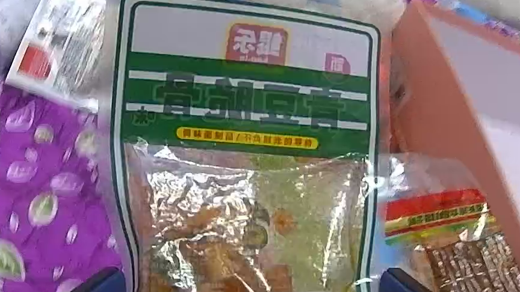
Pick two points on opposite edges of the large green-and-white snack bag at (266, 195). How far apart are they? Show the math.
Real size ≈ 9.1 cm
Edges: (115, 193), (377, 198)
Size in pixels = √((377 - 115)² + (198 - 193)²) = 262 px
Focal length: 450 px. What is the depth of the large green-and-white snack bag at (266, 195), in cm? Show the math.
Depth = focal length × real size / size in pixels = 450 × 9.1 / 262 = 15.6 cm
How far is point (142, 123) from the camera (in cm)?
15.0
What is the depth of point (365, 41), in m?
0.164
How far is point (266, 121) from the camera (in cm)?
15.6
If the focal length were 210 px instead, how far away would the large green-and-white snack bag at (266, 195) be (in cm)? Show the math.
Depth = focal length × real size / size in pixels = 210 × 9.1 / 262 = 7.3 cm
